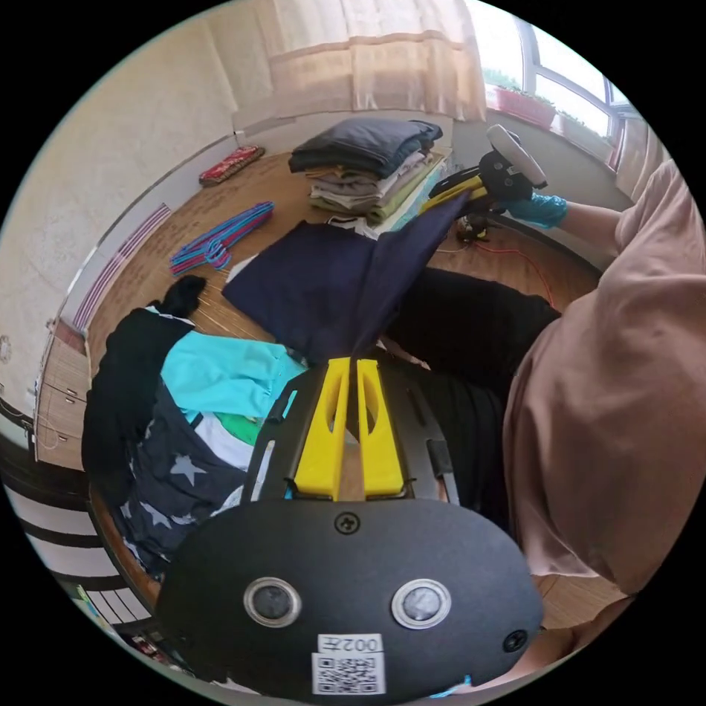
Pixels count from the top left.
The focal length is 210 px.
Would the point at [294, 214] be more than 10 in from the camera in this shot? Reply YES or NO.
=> YES
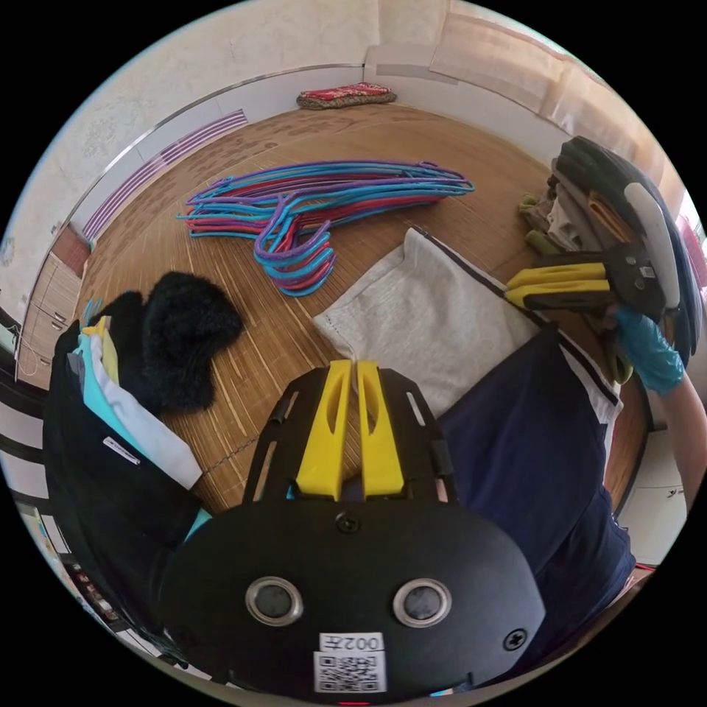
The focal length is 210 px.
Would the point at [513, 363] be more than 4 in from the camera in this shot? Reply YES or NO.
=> YES
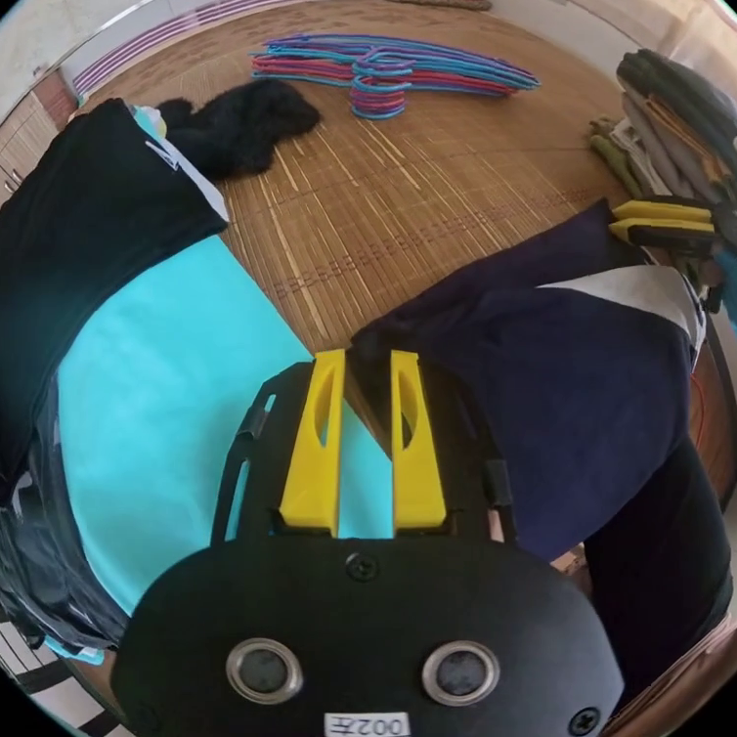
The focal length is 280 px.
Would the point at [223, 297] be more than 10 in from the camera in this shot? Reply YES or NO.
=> NO
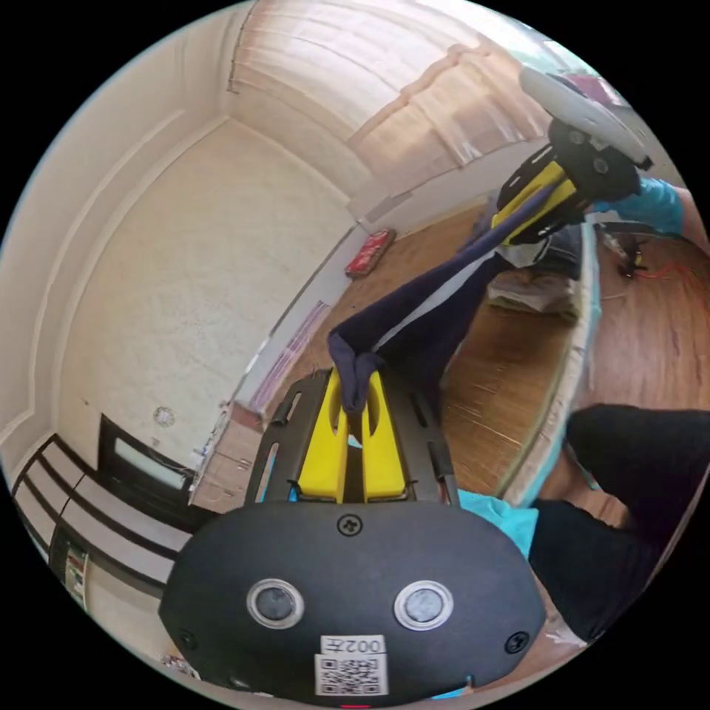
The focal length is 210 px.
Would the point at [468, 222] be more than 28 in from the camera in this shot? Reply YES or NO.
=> YES
